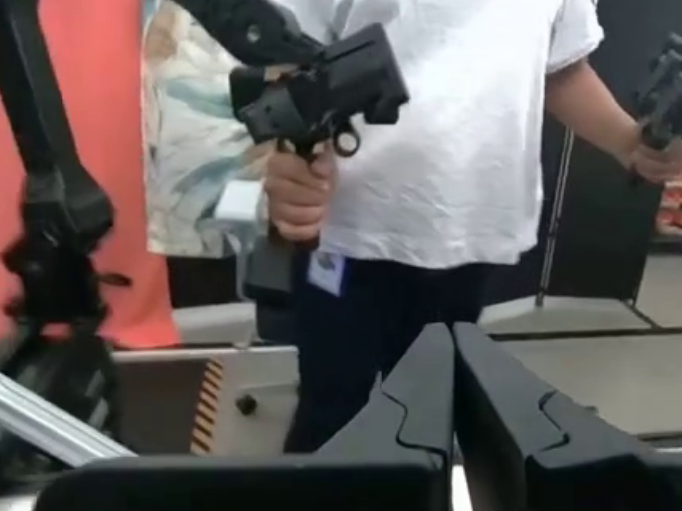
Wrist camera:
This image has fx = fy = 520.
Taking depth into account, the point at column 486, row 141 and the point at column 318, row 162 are 0.257 metres apart.
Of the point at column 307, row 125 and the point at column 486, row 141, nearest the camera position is the point at column 307, row 125.
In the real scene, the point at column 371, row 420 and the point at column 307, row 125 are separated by 0.385 metres, point to point.
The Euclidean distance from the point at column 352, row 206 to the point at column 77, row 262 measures 0.300 metres.
